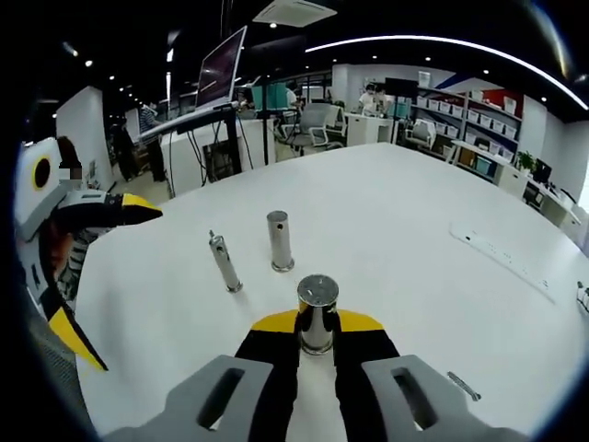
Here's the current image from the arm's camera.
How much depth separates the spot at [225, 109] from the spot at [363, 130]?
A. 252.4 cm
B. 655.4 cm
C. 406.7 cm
A
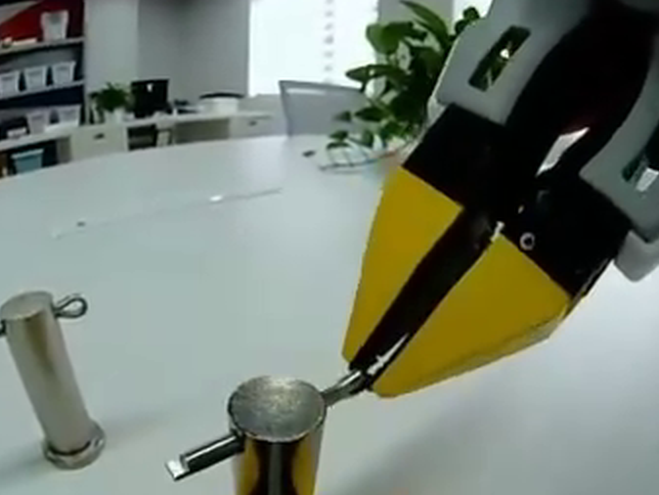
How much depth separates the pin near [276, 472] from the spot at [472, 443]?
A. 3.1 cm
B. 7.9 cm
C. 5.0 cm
B
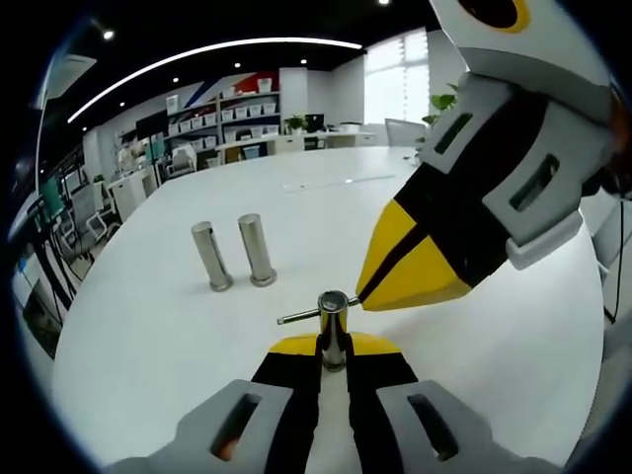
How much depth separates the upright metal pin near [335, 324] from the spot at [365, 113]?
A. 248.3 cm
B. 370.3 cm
B
